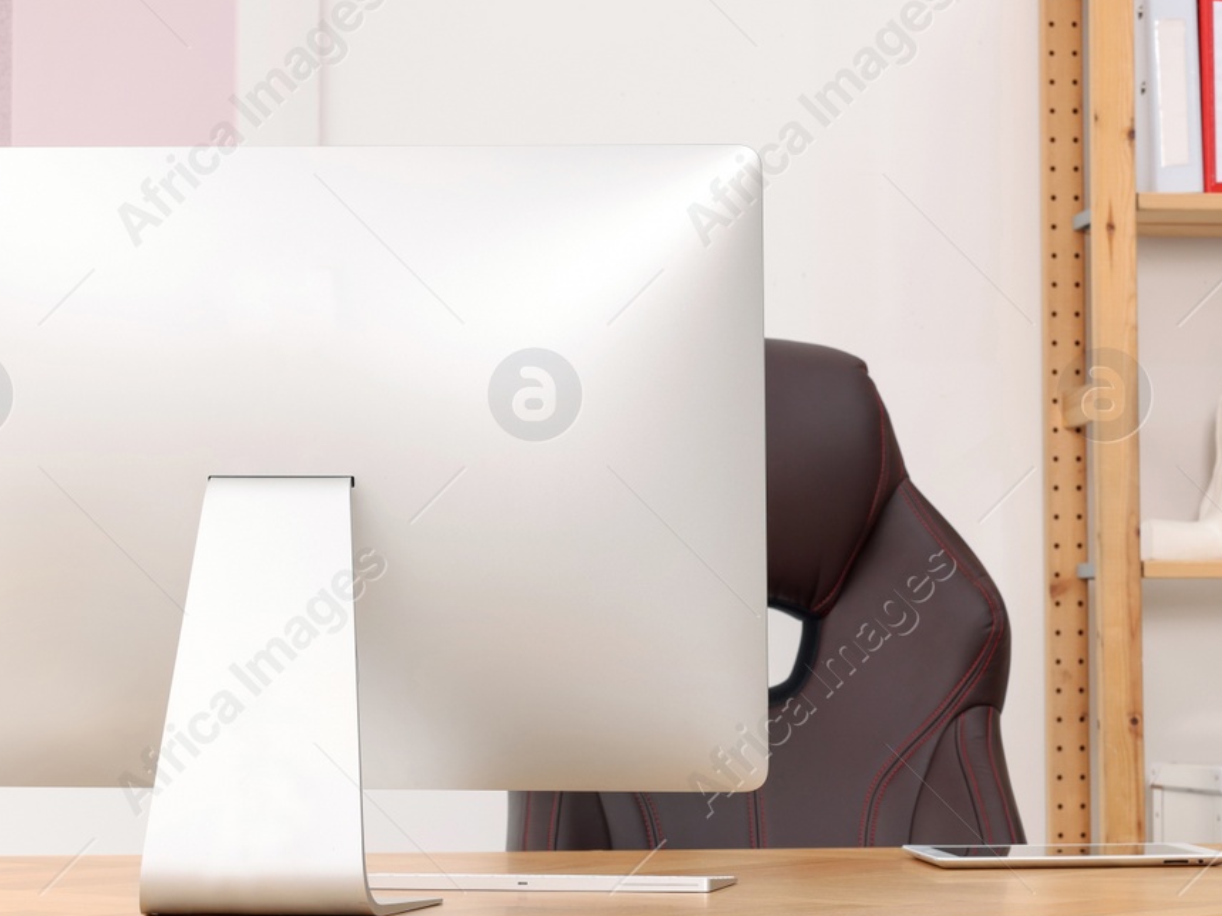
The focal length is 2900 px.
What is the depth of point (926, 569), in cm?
264.3
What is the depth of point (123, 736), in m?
2.001
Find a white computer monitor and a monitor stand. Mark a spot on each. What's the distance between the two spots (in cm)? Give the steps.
White computer monitor: pixel (337, 366), depth: about 193.0 cm
Monitor stand: pixel (263, 717), depth: about 192.0 cm
Gap in the image plane: about 23.7 cm
Depth gap = 193.0 - 192.0 = 1.0 cm
Straight-line distance = sqrt(gap in the image plane^2 + depth gap^2) = sqrt(23.7^2 + 1.0^2) = 23.7 cm
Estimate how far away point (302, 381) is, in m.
1.932
